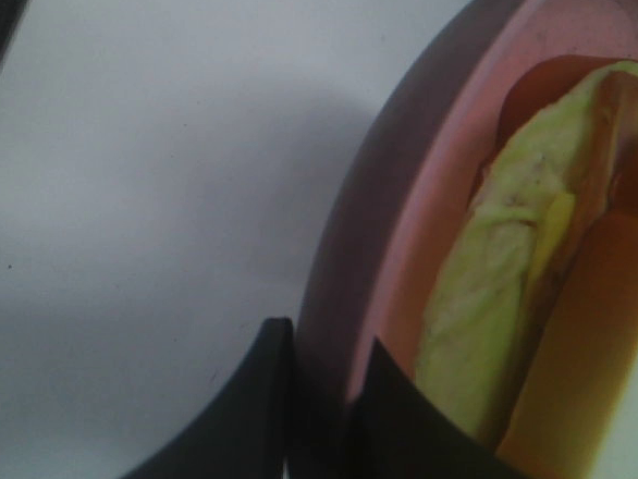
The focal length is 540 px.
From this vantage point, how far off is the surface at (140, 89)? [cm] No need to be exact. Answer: 23 centimetres or so.
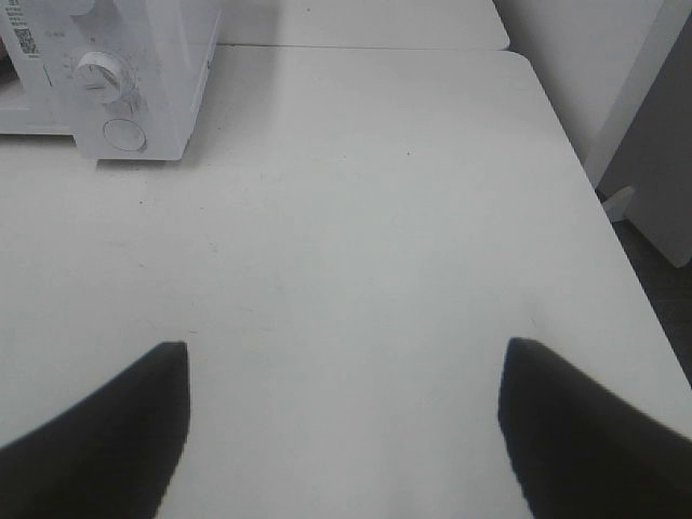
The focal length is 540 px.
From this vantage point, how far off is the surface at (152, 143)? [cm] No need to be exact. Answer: 50 centimetres or so.
